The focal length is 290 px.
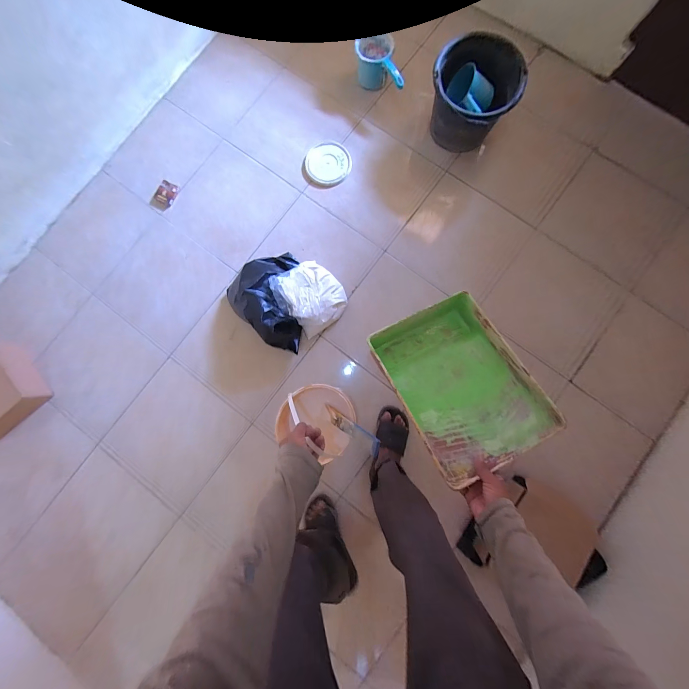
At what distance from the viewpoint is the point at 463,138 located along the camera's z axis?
114.0 cm

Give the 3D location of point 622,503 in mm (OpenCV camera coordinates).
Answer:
(910, 520, 954)

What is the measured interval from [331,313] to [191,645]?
86.4 centimetres

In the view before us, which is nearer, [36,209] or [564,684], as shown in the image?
[564,684]

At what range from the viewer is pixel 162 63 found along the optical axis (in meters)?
1.15

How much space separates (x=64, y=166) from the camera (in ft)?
3.67

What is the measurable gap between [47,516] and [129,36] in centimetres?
177.2

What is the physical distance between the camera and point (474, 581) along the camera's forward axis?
889 mm

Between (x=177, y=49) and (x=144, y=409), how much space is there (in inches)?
56.14

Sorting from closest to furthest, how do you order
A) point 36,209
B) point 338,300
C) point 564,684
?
point 564,684
point 338,300
point 36,209

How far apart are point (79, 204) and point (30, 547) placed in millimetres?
1351

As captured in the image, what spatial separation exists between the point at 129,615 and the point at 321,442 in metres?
1.09

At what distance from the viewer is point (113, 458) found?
1095 millimetres

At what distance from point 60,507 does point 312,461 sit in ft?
4.23

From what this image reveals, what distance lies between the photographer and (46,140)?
3.418 feet

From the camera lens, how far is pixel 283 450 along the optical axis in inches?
17.90

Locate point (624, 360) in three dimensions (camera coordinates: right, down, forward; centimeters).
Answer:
(119.6, 6.9, 124.3)

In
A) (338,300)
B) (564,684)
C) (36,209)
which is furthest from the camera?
(36,209)

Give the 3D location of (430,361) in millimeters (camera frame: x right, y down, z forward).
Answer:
(207, 40, 700)

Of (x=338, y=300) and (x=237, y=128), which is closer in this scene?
(x=338, y=300)

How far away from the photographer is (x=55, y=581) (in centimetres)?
106.9

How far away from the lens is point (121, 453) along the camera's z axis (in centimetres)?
109.5

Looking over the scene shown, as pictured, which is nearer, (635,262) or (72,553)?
(72,553)
